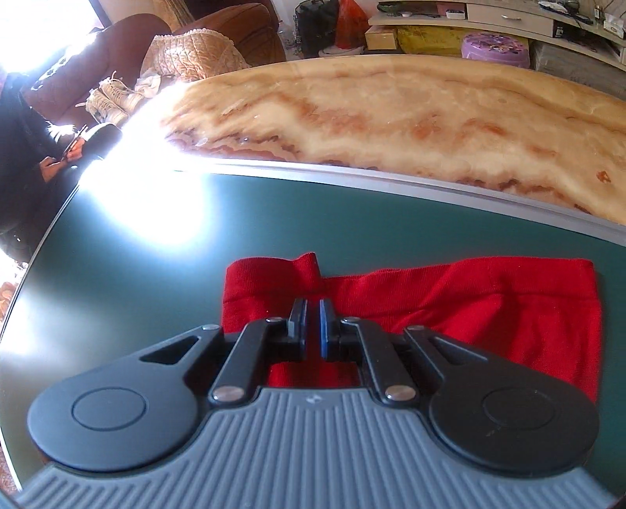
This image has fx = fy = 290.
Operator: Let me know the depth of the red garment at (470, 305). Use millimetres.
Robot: Depth: 144 mm.
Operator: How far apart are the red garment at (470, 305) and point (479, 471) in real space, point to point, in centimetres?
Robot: roughly 12.4 cm
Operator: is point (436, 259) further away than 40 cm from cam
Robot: No.
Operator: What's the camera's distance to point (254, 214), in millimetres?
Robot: About 239 mm.
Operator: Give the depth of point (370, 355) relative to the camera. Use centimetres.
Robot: 7.2 cm or so.
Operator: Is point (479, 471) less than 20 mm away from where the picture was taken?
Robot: No.
